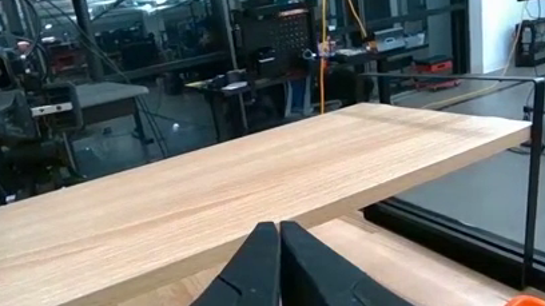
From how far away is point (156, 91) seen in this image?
3.752m

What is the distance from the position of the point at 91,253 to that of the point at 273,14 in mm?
2656

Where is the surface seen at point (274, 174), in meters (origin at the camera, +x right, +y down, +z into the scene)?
(0.001, 0.016, 0.324)

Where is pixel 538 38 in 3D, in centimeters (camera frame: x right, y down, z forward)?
(302.0, -130.4, 517.2)

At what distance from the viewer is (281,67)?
2.823 metres

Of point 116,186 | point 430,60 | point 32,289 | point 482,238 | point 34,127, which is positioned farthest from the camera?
point 430,60

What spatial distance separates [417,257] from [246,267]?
421 millimetres

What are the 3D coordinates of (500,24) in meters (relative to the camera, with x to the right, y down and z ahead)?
(2.527, -1.427, 5.049)

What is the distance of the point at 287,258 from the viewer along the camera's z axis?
0.087 meters

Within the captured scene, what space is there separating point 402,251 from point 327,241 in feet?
0.282

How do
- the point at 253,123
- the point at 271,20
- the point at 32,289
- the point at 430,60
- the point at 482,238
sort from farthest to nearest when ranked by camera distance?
the point at 430,60
the point at 253,123
the point at 271,20
the point at 482,238
the point at 32,289

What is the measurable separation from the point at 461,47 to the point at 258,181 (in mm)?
5424

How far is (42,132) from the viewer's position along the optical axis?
1.775 ft

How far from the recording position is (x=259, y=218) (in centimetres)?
25.3

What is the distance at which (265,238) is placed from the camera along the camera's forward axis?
0.307 ft

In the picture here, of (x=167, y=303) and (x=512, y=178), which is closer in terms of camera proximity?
(x=167, y=303)

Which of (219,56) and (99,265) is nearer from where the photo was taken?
(99,265)

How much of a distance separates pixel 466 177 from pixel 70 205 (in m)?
3.006

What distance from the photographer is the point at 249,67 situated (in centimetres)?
282.1

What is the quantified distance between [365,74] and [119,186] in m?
3.019

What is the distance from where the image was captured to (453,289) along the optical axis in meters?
0.403

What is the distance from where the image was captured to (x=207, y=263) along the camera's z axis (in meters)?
0.228

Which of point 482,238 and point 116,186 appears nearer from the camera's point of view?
point 116,186
